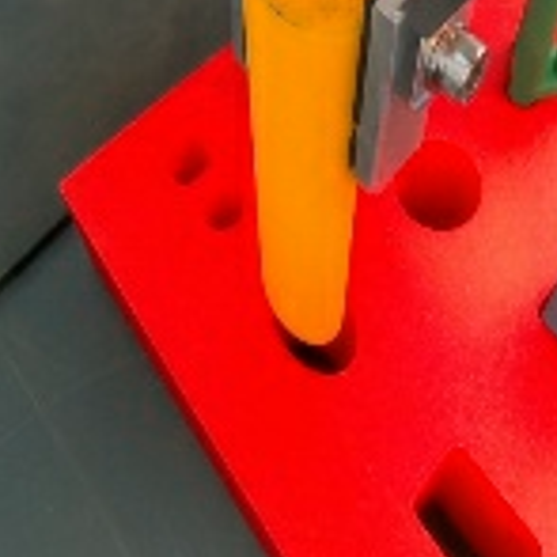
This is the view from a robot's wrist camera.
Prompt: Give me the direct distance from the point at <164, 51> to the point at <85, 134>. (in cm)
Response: In the real scene, the point at <164, 51> and the point at <85, 134> are separated by 5.5 cm, point to point.

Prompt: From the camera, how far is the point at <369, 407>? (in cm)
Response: In camera coordinates, the point at <369, 407> has a depth of 20.8 cm.

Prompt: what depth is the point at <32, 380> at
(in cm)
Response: The camera is separated from the point at <32, 380> by 27.2 cm.

